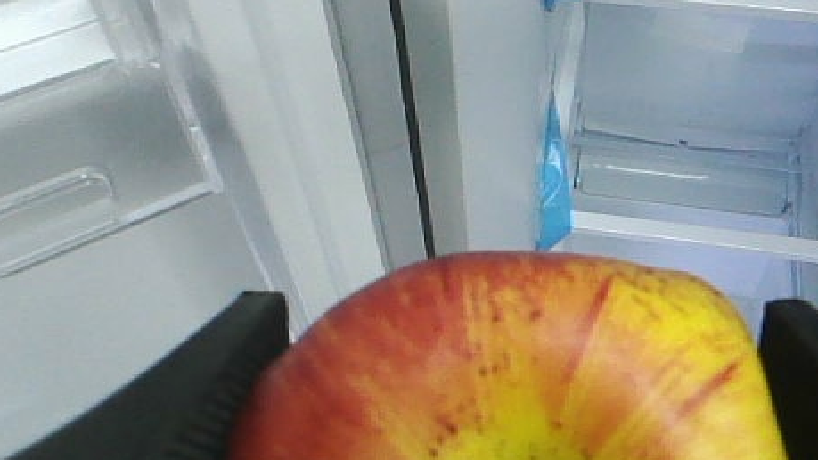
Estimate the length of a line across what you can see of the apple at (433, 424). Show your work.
Actual span ≈ 5.8 cm
Edges: (243, 424), (776, 424)
Span in pixels = 776 − 243 = 533 px
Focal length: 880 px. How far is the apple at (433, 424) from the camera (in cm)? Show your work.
Depth = focal length × actual span / span in pixels = 880 × 5.8 / 533 = 9.6 cm
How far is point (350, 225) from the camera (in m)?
0.36
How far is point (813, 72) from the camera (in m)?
1.03
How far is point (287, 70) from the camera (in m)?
0.28
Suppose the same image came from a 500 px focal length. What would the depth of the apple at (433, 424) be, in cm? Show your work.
Depth = focal length × actual span / span in pixels = 500 × 5.8 / 533 = 5.4 cm
